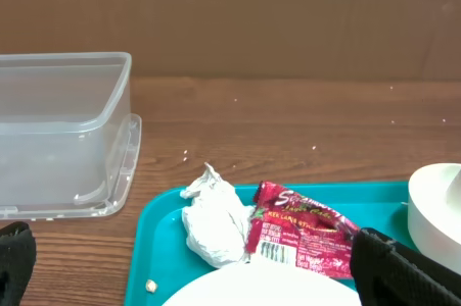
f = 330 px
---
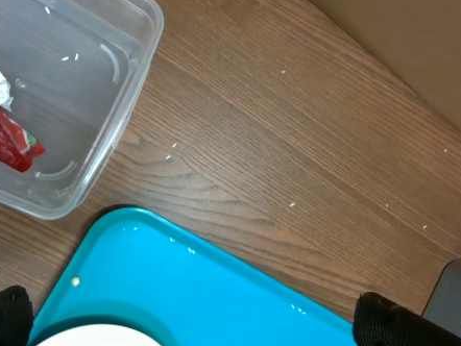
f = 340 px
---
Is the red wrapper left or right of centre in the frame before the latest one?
right

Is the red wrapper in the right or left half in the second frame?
left

